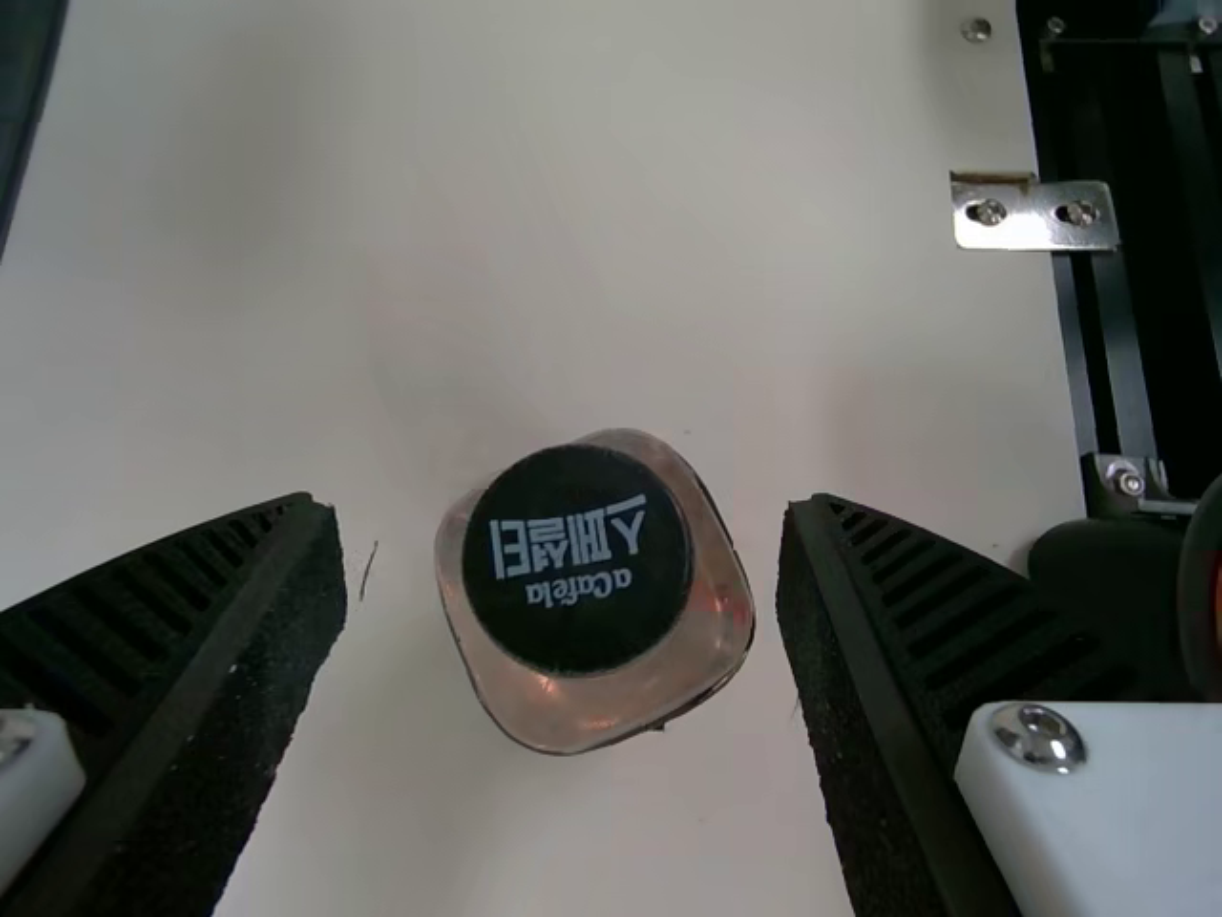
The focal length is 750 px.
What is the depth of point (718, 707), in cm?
27.1
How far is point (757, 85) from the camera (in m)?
0.34
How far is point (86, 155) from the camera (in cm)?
33.6
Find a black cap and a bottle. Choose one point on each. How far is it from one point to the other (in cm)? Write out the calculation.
Black cap: at (579, 545), depth: about 12.2 cm
Bottle: at (592, 581), depth: about 12.1 cm
Difference across the image: about 0.6 cm
Depth difference = 12.2 - 12.1 = 0.1 cm
Distance = sqrt(difference across the image^2 + depth difference^2) = sqrt(0.6^2 + 0.1^2) = 0.6 cm
